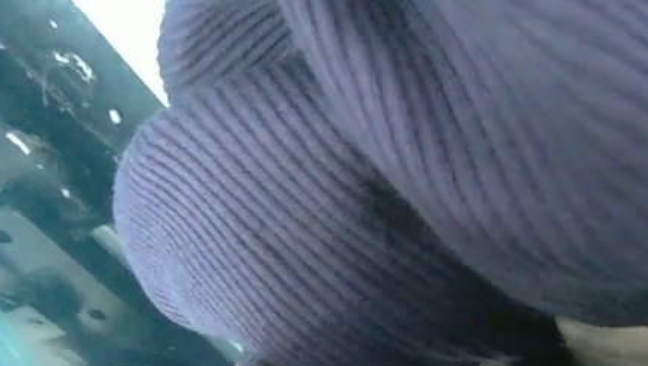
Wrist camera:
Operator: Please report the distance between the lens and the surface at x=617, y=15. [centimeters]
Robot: 7.1
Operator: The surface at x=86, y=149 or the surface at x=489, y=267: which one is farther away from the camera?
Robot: surface at x=86, y=149
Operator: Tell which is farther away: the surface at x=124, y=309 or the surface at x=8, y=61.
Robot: surface at x=124, y=309
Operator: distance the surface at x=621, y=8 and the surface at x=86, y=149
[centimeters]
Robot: 18.1
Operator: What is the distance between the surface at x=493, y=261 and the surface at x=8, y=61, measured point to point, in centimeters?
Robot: 17.1
